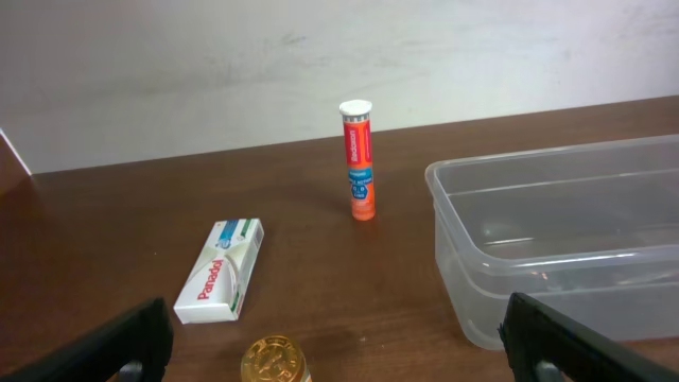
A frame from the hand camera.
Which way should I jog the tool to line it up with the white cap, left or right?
right
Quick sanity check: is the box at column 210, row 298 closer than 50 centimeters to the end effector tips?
yep
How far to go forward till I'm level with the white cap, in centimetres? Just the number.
27.2
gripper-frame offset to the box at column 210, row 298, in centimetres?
11.1 to the left, 14.0 down, 15.3 forward
